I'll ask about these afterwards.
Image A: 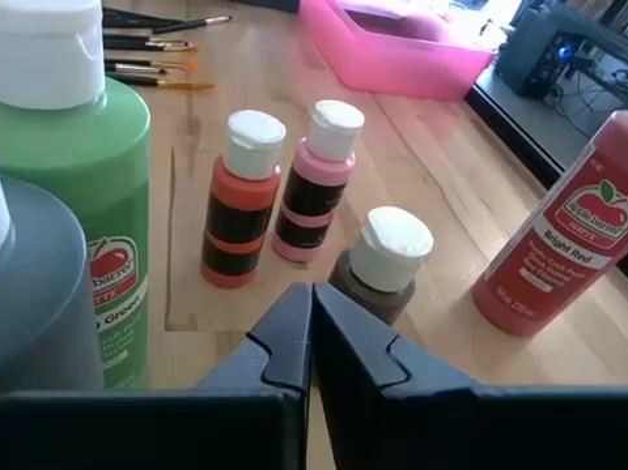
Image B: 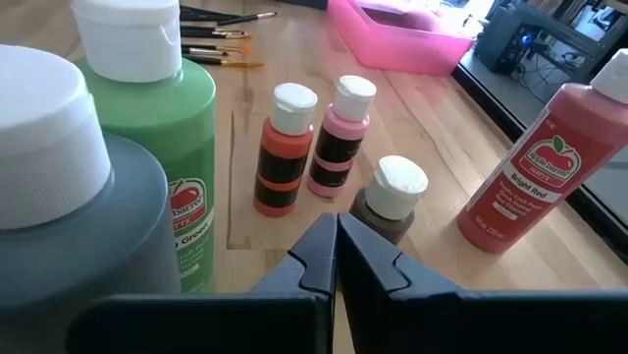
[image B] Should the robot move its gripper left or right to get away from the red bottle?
left

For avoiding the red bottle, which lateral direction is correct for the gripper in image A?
left

